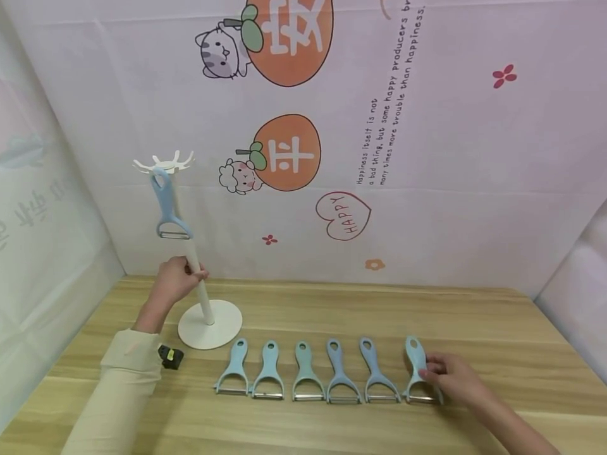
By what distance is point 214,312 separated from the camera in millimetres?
675

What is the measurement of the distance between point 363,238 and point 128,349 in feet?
1.65

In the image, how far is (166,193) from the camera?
41.2 cm

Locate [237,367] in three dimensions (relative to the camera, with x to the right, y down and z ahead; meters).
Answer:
(-0.122, 0.288, 0.547)

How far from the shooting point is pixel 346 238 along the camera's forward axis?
2.235 ft

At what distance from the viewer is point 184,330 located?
2.050 feet

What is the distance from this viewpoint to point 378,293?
757mm

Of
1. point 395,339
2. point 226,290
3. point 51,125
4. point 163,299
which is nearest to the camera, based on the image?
point 163,299

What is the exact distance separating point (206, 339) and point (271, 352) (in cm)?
14.2

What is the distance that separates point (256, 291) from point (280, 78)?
518 mm

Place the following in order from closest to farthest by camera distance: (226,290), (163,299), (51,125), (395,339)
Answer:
(163,299)
(51,125)
(395,339)
(226,290)

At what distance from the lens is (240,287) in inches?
29.36

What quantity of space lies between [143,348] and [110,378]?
0.05 m

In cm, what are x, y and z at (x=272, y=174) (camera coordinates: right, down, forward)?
(-6.1, -11.3, 57.3)

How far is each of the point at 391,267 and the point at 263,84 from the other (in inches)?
20.81

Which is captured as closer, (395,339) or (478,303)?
(395,339)

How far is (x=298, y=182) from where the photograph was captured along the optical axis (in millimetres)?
589

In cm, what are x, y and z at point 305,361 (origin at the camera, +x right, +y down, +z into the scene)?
(0.2, 28.2, 57.4)

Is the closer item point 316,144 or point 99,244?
point 316,144

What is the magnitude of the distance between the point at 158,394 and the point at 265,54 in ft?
2.12

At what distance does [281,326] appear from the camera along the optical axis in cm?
64.2

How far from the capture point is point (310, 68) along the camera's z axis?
0.46 meters
